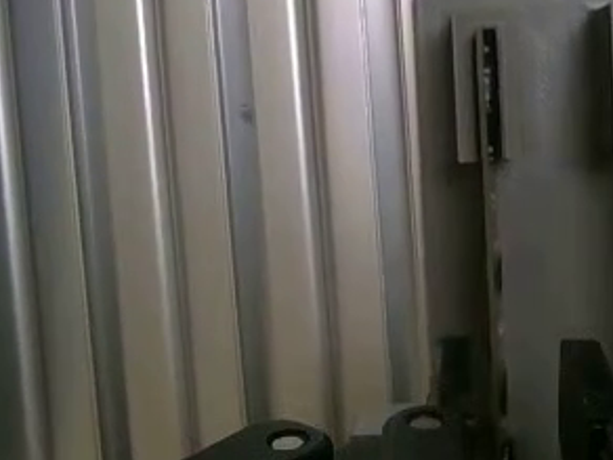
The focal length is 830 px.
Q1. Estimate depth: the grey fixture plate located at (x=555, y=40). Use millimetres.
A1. roughly 198mm

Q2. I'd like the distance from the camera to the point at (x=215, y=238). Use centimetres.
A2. roughly 22.7cm

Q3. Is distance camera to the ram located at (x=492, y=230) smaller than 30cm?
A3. yes

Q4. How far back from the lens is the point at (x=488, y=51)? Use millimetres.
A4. roughly 181mm

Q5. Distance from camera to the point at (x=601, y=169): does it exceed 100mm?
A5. yes

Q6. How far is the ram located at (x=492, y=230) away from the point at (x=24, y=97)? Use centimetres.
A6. roughly 12.8cm

